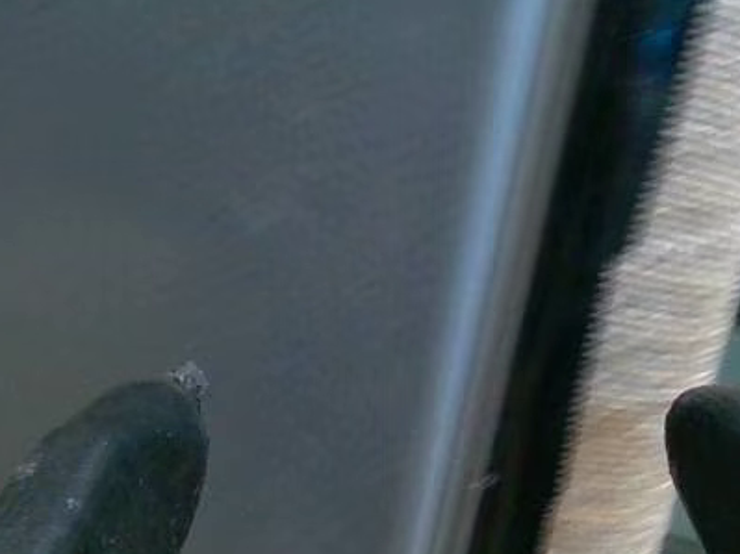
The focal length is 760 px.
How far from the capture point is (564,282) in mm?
120

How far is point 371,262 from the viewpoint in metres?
0.124

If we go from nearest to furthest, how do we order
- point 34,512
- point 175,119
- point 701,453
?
point 34,512 < point 701,453 < point 175,119

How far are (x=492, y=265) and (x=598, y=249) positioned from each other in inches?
0.65

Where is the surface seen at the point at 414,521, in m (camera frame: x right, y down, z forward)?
(0.008, 0.044, 0.133)

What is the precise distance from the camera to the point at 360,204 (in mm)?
122

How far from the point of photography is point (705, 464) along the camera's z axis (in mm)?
89

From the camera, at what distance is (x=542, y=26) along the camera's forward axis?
4.48 inches

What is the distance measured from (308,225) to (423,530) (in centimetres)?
5.8

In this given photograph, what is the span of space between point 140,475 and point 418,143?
2.67 inches

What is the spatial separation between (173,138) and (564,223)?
6.3 centimetres

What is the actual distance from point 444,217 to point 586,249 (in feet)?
0.075

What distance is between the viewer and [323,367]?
12.8cm

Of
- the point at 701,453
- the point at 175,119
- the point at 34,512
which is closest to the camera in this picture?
the point at 34,512

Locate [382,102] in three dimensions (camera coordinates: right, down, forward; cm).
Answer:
(0.2, -2.6, 11.9)

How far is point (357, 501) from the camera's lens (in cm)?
13.3

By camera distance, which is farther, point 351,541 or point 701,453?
point 351,541

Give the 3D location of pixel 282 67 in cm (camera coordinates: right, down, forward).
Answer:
(-1.3, -3.2, 12.0)

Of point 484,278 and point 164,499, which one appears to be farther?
point 484,278

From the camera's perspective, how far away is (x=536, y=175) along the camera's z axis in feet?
0.389

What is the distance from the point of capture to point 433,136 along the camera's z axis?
0.392 feet

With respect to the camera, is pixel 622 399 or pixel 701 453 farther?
pixel 622 399
